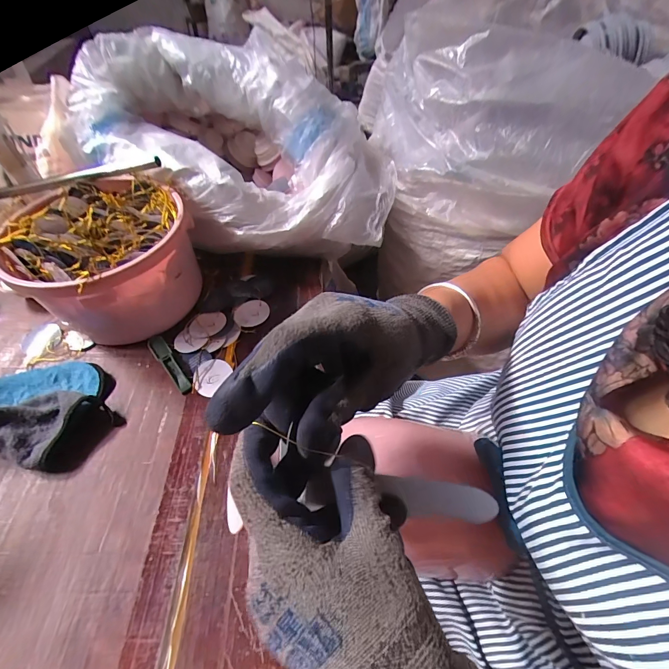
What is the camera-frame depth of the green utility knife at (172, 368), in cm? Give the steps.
Edge pixels: (151, 337), (191, 391)
True span parallel to the image plane: about 8.8 cm
Apparent span = sqrt((191 - 151)^2 + (391 - 337)^2) = 67 px
Focal length: about 350 px
Distance from the camera = focal length * true span / apparent span = 350 * 8.8 / 67 = 46.0 cm
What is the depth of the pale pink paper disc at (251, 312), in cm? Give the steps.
Edge pixels: (233, 314), (269, 314)
True span parallel to the image plane: about 5.6 cm
Apparent span = 269 - 233 = 36 px
Distance from the camera = focal length * true span / apparent span = 350 * 5.6 / 36 = 54.4 cm
